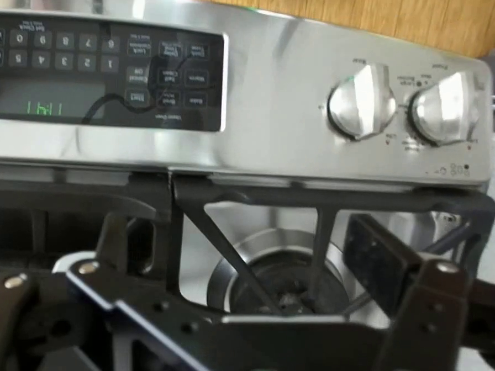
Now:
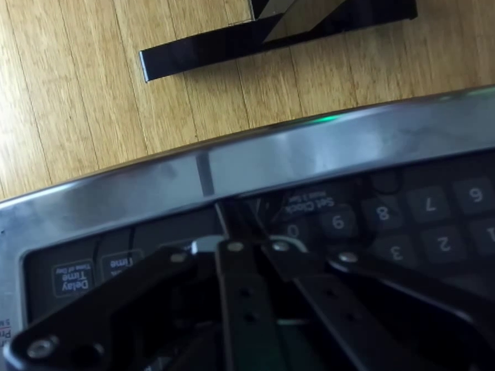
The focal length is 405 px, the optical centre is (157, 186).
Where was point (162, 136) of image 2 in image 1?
hidden
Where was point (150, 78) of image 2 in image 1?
out of view
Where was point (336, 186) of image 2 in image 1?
[49, 22]
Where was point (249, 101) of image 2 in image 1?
hidden
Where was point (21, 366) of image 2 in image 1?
on the gripper
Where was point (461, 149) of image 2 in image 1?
[111, 20]
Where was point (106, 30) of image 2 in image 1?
out of view
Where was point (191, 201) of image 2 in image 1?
out of view
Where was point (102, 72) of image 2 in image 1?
out of view
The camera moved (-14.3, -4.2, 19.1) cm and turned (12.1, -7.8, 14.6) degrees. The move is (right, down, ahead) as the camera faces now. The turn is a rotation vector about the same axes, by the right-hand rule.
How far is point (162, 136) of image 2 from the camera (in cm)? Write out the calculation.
Same point in image 1: hidden, so can't triangulate
Depth ≈ 106.9 cm
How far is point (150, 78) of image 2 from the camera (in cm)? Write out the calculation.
Same point in image 1: out of view, so can't triangulate
Depth ≈ 98.7 cm
